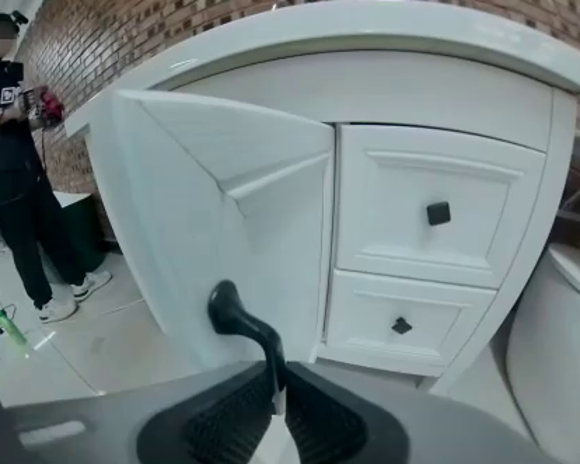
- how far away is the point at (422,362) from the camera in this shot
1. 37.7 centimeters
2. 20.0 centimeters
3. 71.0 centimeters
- 1. 37.7 centimeters
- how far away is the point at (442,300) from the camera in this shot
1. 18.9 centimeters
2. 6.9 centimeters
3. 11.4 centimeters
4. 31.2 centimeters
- 4. 31.2 centimeters
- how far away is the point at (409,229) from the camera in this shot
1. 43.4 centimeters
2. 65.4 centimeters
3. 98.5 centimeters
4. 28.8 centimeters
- 4. 28.8 centimeters
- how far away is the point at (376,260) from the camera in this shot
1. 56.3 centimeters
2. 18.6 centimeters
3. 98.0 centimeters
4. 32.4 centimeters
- 4. 32.4 centimeters
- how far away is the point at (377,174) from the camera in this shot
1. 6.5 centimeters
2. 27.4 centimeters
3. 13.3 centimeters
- 2. 27.4 centimeters
